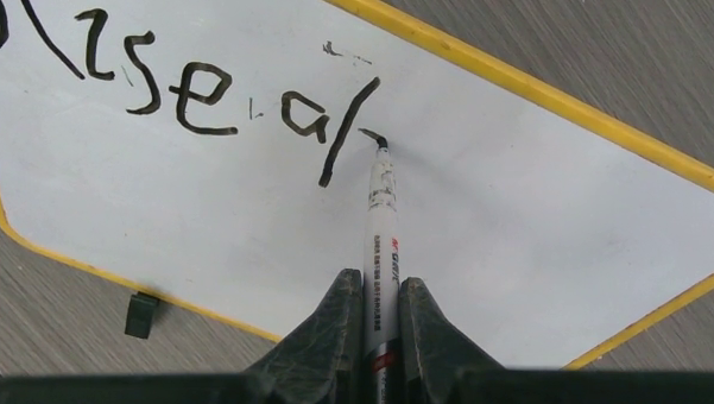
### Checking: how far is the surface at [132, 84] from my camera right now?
7.4 in

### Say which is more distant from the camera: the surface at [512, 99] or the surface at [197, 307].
The surface at [197, 307]

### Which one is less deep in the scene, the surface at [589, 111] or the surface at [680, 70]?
The surface at [589, 111]

